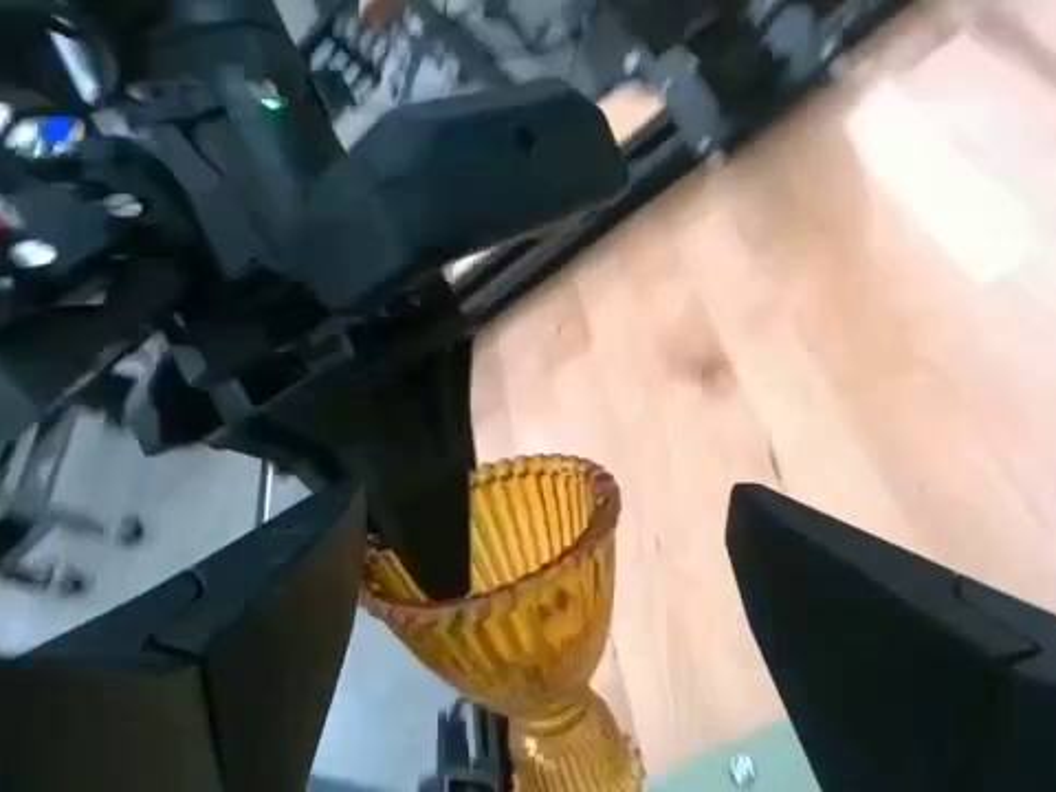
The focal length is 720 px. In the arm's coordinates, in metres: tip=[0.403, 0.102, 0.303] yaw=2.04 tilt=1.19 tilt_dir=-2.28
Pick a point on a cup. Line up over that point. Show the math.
Cup: pixel (542, 628)
Spot straight below the gripper: (1051, 790)
Error right in the picture ≈ -0.048 m
Error up in the picture ≈ 0.009 m
Picture right, in the arm's axes = (cos(yaw), sin(yaw)) = (cos(2.04), sin(2.04)) = (-0.452, 0.892)
Picture up, in the arm's axes = (-sin(yaw), cos(yaw)) = (-0.892, -0.452)
Move = error right · picture right + error up · picture up = -0.048 · (-0.452, 0.892) + 0.009 · (-0.892, -0.452) = (0.014, -0.047) m
New position = tip + move = (0.403, 0.102) + (0.014, -0.047) = (0.417, 0.055) m
Length of the move = √(0.014² + (-0.047)²) = 0.049 m
Lined up to begin with (within 0.02 m)? 0.049 ≥ 0.02, so no
